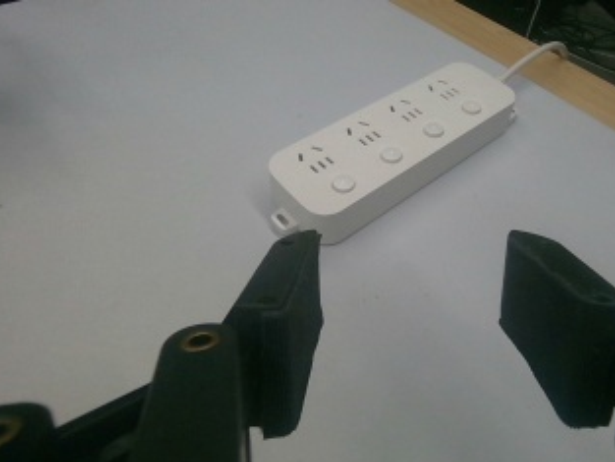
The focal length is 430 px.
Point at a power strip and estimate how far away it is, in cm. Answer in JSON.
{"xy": [346, 172], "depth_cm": 28.0}
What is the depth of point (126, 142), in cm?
33.1
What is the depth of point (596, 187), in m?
0.33
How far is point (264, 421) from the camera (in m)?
0.07
